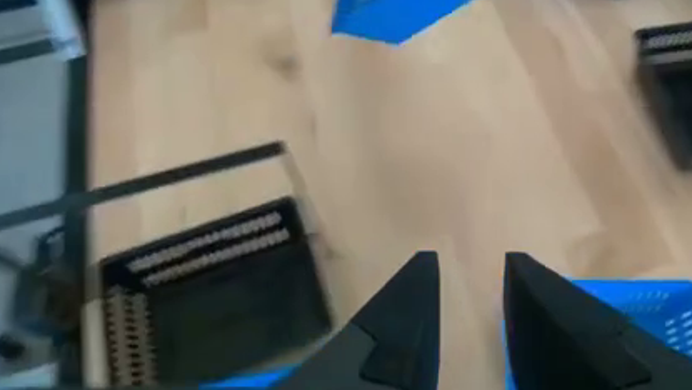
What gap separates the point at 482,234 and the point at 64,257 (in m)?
0.384

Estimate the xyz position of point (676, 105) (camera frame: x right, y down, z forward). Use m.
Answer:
(0.348, -0.094, 0.527)

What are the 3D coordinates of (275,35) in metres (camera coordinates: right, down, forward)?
(-0.079, -0.185, 0.640)

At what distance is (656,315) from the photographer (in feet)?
1.336

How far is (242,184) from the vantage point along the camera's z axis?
1.795 feet

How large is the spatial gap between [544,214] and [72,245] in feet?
1.451

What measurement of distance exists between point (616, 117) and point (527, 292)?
0.521m

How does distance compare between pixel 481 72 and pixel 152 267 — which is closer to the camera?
pixel 152 267

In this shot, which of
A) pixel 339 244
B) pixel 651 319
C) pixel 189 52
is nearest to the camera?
pixel 651 319

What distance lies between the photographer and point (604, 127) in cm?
52.7

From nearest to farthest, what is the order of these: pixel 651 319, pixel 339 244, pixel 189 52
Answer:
1. pixel 651 319
2. pixel 339 244
3. pixel 189 52

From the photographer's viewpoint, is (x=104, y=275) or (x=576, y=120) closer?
(x=104, y=275)

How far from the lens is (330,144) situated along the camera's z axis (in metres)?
0.558

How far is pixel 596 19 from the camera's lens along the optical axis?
59.6 centimetres

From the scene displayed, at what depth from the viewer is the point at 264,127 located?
57.8 cm

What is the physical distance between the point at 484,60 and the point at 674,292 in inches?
12.46

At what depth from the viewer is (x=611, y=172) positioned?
1.645ft

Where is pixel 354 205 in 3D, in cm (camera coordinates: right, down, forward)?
(1.0, 1.0, 52.1)

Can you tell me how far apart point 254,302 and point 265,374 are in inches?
2.52

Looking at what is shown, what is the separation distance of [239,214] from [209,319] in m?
0.099

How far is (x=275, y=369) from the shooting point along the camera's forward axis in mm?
449

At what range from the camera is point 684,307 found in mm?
390
